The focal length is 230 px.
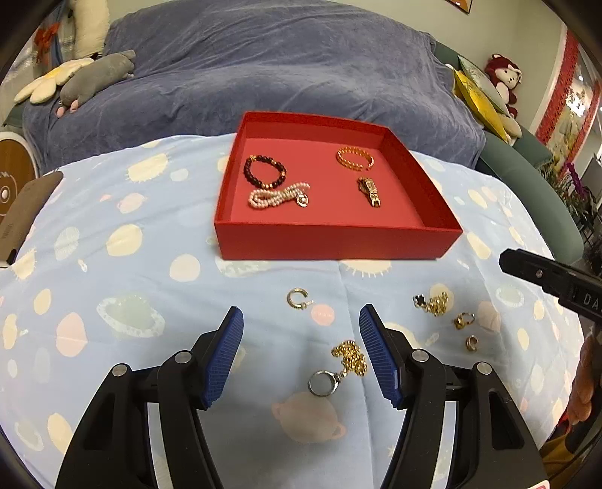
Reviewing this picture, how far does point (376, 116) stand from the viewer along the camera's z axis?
72.8cm

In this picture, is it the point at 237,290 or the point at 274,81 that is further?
the point at 274,81

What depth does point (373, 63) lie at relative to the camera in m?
0.862

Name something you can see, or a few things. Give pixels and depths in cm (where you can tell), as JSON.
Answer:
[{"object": "pearl bracelet", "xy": [278, 196]}, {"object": "blue-covered sofa", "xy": [263, 68], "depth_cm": 70.6}, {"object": "gold watch", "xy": [370, 191], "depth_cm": 27.9}, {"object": "silver hoop earring", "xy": [298, 298]}, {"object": "dark bead bracelet", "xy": [264, 172]}, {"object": "red tray", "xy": [339, 241], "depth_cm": 19.7}]

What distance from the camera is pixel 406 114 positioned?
735mm

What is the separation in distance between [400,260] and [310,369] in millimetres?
145

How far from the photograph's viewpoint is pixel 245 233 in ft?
0.578

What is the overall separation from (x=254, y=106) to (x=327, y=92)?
0.255 metres

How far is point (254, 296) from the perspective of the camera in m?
0.186

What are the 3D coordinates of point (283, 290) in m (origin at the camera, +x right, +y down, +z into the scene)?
(-0.015, 0.032, 0.194)

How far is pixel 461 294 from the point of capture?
22.0 cm

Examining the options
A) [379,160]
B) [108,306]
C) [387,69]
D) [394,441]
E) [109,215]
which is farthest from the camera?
[387,69]

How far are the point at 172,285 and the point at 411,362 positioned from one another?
18.6 centimetres

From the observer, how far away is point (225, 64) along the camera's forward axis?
736 mm

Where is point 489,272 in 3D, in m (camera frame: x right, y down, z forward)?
(0.259, 0.026, 0.246)

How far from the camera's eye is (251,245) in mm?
188

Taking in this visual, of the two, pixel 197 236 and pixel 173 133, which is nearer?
pixel 197 236
